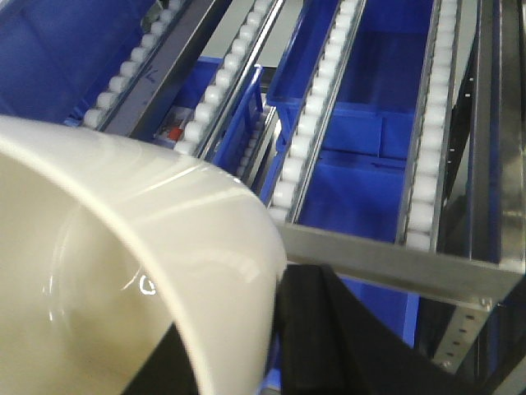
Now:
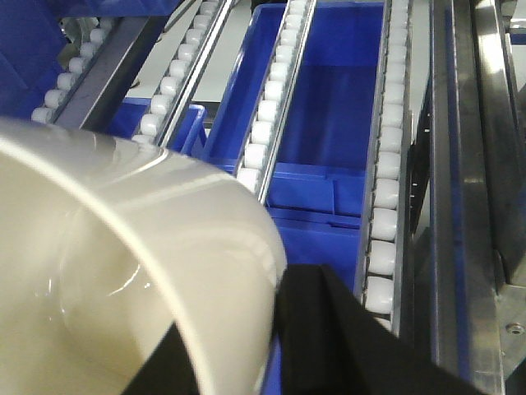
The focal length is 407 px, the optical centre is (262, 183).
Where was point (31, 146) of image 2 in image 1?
on the gripper
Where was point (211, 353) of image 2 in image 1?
on the gripper
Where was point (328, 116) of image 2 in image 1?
[377, 74]
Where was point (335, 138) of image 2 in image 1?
[383, 93]
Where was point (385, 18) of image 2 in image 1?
out of view
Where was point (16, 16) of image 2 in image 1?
out of view
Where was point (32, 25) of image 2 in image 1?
out of view
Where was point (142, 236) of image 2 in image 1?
on the gripper
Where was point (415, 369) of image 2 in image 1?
on the gripper
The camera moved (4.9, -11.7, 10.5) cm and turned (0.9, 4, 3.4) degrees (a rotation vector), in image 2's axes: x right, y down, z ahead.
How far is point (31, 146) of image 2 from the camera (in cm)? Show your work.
In image 1: it moves with the camera, so can't triangulate
Depth by eye ≈ 7.5 cm
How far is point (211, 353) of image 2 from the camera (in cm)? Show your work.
In image 1: it moves with the camera, so can't triangulate
Depth by eye ≈ 7.0 cm
